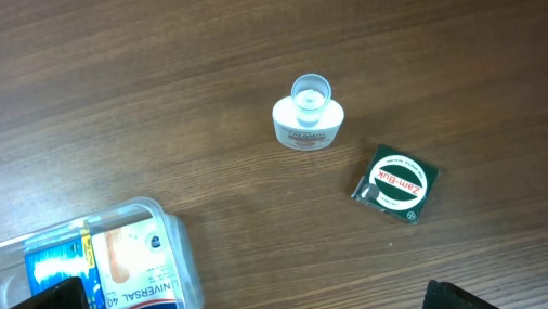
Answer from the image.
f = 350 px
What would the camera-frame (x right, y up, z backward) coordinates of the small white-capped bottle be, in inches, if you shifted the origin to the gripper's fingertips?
(1.4, 3.1, -7.5)
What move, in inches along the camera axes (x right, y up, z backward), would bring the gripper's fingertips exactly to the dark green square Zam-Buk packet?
(5.3, 0.7, -10.3)
